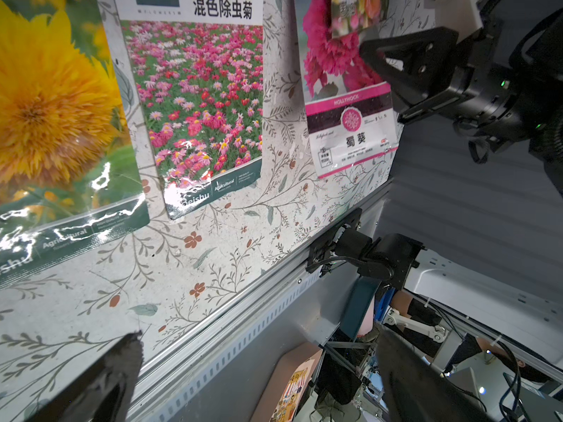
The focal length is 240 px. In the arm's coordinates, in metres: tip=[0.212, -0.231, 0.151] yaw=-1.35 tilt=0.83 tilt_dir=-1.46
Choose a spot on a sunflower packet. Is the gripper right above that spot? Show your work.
Sunflower packet: at (30, 191)
Spot straight below the gripper: (121, 217)
Error right in the image ~ -0.037 m
Error up in the image ~ 0.034 m
Image right, in the arm's axes = (cos(yaw), sin(yaw)) = (cos(-1.35), sin(-1.35)) = (0.219, -0.976)
Image up, in the arm's axes = (-sin(yaw), cos(yaw)) = (0.976, 0.219)
Move = error right * image right + error up * image up = -0.037 * (0.219, -0.976) + 0.034 * (0.976, 0.219) = (0.025, 0.044) m
Target = tip + move = (0.212, -0.231) + (0.025, 0.044) = (0.237, -0.187) m
Length of the move = sqrt(0.025**2 + 0.044**2) = 0.051 m
Lined up (within 0.02 m)? 0.051 >= 0.02, so no
